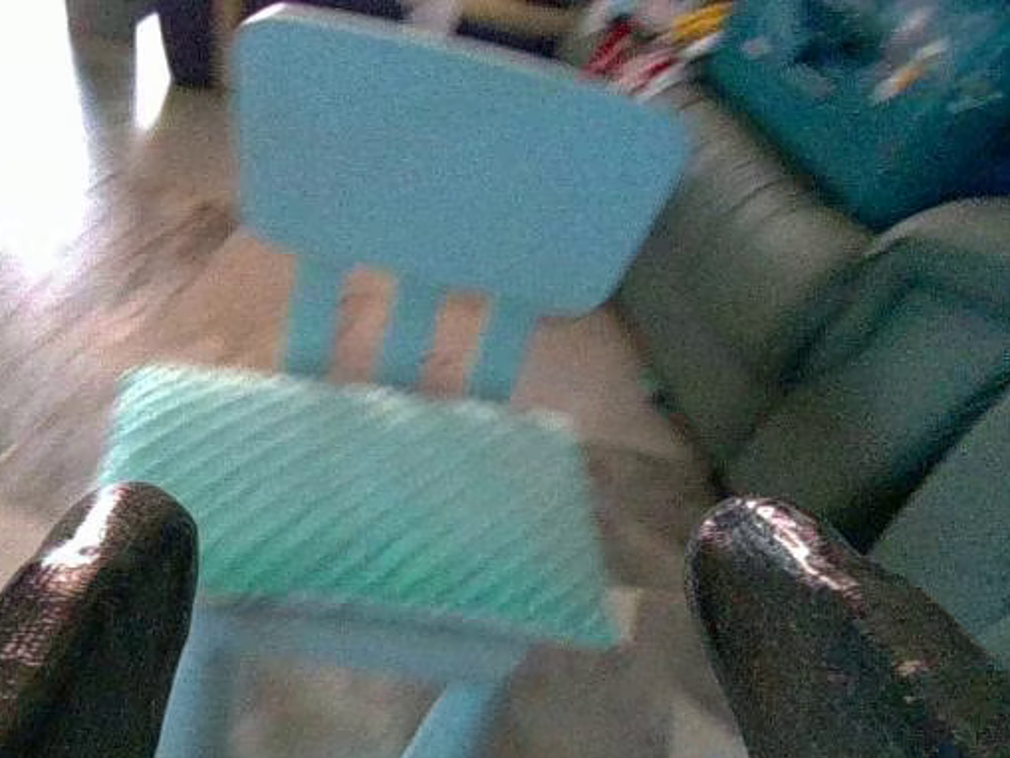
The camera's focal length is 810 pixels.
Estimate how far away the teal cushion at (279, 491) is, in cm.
66.7
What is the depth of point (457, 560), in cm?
63.4
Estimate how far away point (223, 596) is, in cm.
60.7
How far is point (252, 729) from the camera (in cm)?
89.7
